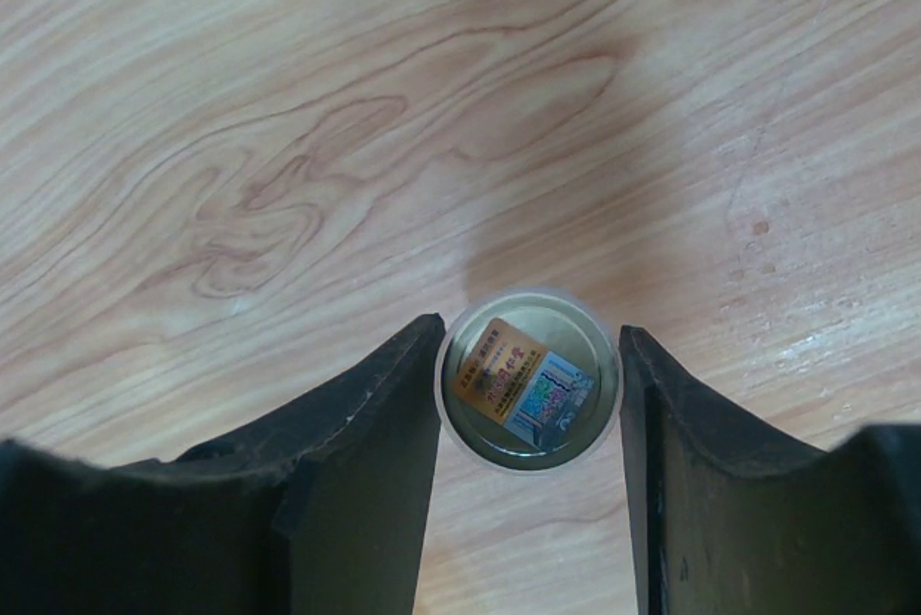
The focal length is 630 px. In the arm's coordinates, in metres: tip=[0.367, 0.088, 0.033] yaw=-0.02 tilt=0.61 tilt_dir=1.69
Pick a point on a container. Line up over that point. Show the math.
Container: pixel (529, 367)
Where the gripper would land: (531, 333)
Offset right in the image ≈ 0.002 m
Offset up in the image ≈ 0.001 m
Image right, in the arm's axes = (cos(yaw), sin(yaw)) = (cos(-0.02), sin(-0.02)) = (1.000, -0.020)
Image up, in the arm's axes = (-sin(yaw), cos(yaw)) = (0.020, 1.000)
Move = offset right × image right + offset up × image up = 0.002 × (1.000, -0.020) + 0.001 × (0.020, 1.000) = (0.002, 0.001) m
Goal = tip + move = (0.367, 0.088) + (0.002, 0.001) = (0.369, 0.089) m
Distance to move = √(0.002² + 0.001²) = 0.002 m
Lined up to begin with (within 0.02 m)? 0.002 < 0.02, so yes
